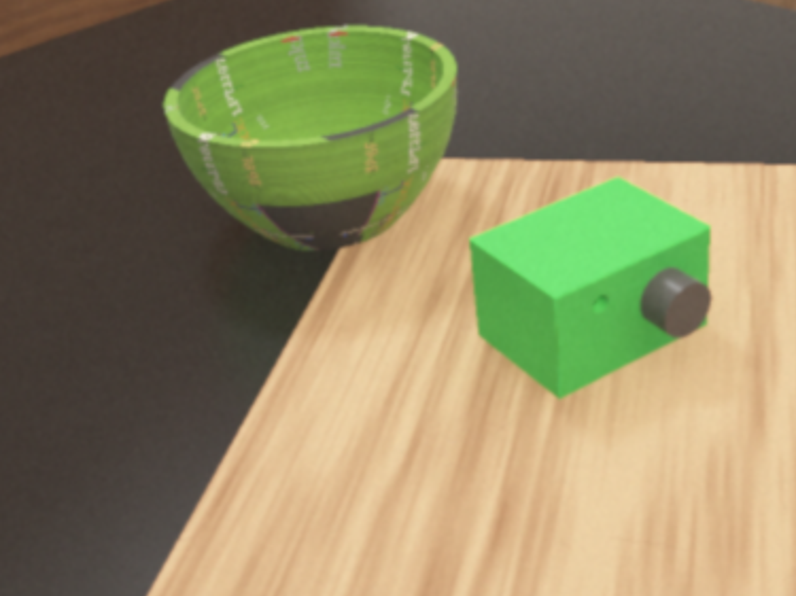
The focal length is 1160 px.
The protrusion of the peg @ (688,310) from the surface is 1.1 cm.
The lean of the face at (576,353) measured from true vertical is 0 deg.
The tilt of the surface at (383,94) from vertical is 21 deg.
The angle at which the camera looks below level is 33 deg.
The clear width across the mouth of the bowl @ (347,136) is 9.9 cm.
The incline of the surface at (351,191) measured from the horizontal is 71 deg.
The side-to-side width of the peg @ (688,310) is 1.9 cm.
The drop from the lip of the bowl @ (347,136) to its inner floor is 5.0 cm.
